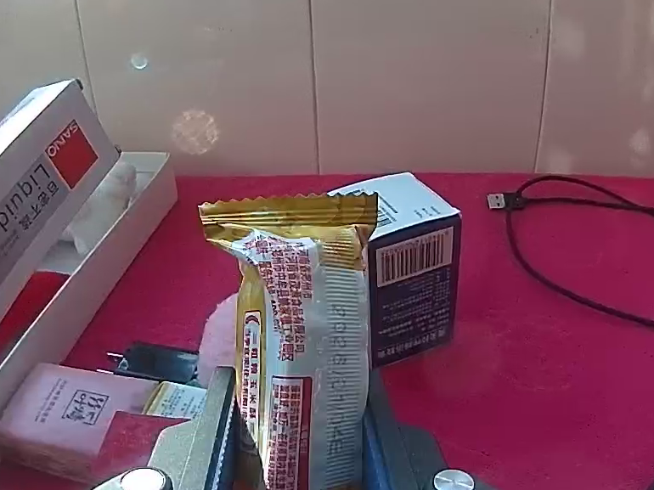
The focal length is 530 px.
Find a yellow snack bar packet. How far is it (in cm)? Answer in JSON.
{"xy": [301, 328], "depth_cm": 9.8}
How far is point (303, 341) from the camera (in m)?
0.097
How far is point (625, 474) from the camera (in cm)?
18.9
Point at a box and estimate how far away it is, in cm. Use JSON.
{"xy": [415, 244], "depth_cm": 22.8}
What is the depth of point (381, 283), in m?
0.233
